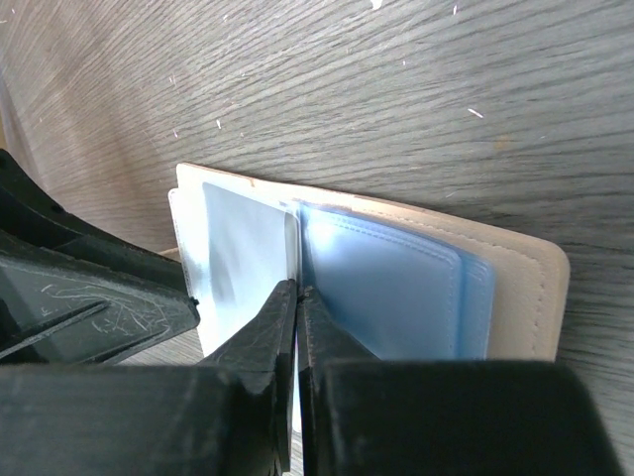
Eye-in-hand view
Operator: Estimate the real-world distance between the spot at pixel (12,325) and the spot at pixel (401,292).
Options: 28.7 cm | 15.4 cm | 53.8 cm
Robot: 15.4 cm
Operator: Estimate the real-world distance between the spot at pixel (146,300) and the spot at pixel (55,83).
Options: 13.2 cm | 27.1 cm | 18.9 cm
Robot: 18.9 cm
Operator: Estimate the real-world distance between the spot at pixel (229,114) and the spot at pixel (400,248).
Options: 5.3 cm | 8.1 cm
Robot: 8.1 cm
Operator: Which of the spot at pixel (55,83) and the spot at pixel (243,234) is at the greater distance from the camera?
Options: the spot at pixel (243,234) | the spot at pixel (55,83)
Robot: the spot at pixel (55,83)
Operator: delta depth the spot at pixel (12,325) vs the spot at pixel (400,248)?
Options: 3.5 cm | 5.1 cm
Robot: 5.1 cm
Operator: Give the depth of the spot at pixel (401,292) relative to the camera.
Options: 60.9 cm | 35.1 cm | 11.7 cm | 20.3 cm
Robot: 11.7 cm
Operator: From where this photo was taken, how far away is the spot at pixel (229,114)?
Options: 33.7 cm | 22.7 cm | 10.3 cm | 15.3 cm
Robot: 15.3 cm
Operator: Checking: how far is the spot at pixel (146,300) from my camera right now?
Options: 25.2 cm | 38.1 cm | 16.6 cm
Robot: 16.6 cm
